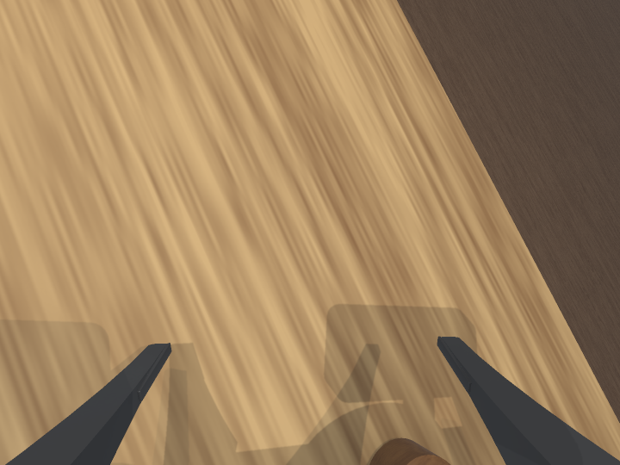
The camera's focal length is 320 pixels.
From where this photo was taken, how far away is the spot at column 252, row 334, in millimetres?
146 mm
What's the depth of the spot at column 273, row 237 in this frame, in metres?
0.160 m
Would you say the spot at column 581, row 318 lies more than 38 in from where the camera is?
yes
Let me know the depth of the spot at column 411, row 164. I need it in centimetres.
19.8 cm
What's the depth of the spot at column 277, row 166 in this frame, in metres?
0.170 m
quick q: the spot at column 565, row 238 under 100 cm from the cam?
no
